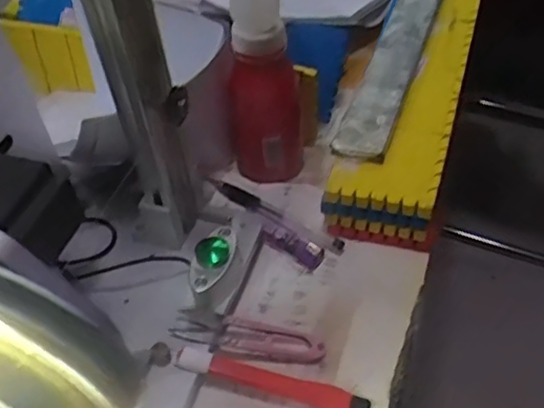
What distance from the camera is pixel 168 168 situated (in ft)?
1.43

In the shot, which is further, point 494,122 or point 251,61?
point 494,122

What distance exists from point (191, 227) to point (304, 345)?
128mm

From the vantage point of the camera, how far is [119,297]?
1.476 ft

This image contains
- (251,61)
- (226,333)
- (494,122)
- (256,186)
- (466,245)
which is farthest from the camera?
(494,122)

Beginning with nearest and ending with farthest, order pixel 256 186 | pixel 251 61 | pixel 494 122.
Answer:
pixel 251 61 → pixel 256 186 → pixel 494 122

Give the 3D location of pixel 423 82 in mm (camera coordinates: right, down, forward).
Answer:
(129, -103, 546)

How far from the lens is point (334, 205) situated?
476 mm

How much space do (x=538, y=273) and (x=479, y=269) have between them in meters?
0.12

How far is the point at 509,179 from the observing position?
1291 mm

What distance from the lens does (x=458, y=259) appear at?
1394mm

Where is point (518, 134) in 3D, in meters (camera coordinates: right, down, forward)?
(0.601, -0.170, 1.552)

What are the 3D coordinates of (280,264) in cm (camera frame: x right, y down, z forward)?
(0.7, 4.6, 48.5)

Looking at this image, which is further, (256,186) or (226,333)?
(256,186)

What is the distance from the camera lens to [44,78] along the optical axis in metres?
0.64

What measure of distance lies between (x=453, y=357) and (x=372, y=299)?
1238 mm

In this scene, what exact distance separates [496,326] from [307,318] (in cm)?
118.3

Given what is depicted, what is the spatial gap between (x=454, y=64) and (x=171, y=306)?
0.32 meters

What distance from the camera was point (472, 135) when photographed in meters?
1.26

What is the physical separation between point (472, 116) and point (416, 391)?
726 millimetres

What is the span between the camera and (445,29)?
0.60m

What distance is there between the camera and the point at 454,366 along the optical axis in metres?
1.60

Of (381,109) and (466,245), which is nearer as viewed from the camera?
(381,109)
